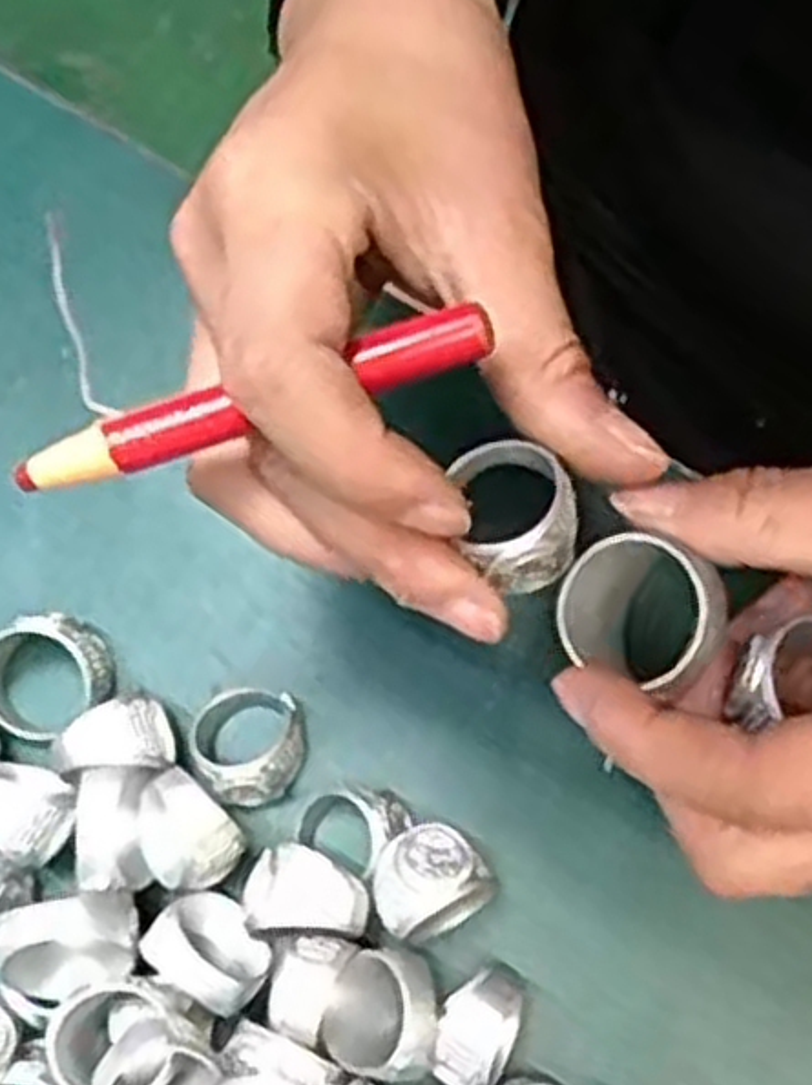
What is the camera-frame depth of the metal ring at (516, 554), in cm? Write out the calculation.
Edge pixels: (512, 439), (512, 595)
True size across the line of sight ≈ 2.6 cm
Size in the image = 595 - 439 = 156 px
Focal length ≈ 1330 px
Depth = focal length · true size / size in the image = 1330 · 2.6 / 156 = 22.2 cm
